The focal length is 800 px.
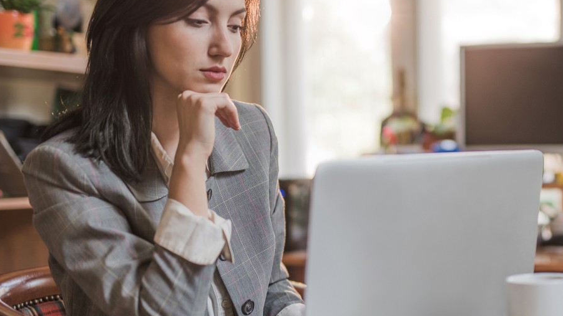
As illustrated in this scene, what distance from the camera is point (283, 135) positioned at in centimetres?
369

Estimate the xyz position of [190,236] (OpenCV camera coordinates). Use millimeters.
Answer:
(-114, 98, 998)

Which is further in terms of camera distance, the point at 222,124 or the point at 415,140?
the point at 415,140

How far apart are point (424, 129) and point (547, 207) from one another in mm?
550

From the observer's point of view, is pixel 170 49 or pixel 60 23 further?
pixel 60 23

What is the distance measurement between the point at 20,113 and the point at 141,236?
1536 millimetres

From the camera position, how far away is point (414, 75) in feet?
10.9

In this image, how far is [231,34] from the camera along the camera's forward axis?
46.0 inches

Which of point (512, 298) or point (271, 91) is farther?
point (271, 91)

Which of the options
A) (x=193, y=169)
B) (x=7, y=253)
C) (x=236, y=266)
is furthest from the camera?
(x=7, y=253)

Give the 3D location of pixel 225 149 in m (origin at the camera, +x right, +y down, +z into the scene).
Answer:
(-0.09, -0.01, 1.29)

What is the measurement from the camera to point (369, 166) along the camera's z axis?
2.63 feet

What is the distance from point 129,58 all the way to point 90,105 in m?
0.10

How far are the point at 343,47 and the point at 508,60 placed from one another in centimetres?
100

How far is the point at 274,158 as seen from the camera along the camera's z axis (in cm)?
142

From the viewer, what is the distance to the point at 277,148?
1462 millimetres

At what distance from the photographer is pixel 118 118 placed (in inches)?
46.9

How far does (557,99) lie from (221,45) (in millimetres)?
1802

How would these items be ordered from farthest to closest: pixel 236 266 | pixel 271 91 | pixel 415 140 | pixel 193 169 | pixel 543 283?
1. pixel 271 91
2. pixel 415 140
3. pixel 236 266
4. pixel 193 169
5. pixel 543 283

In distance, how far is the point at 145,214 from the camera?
1.13 m

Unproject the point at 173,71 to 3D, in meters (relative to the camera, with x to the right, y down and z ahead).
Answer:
(-0.16, -0.13, 1.16)

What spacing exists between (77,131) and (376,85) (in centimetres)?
242

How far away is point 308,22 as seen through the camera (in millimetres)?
3613
